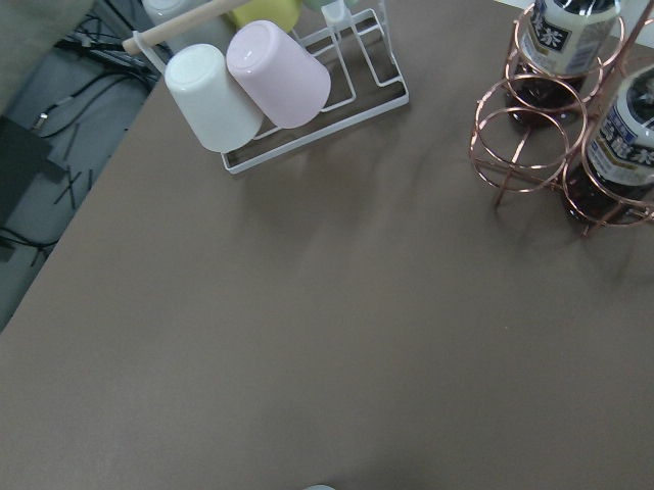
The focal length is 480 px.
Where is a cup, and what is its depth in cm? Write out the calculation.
Pixel: (287, 82)
Edge pixels: (237, 33), (317, 113)
Size in the image = √((317 - 237)² + (113 - 33)²) = 113 px
Physical size ≈ 10.1 cm
Depth = focal length · physical size / size in the image = 480 · 10.1 / 113 = 42.9 cm
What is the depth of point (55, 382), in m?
0.568
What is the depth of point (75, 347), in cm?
57.3
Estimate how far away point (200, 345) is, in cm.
53.4
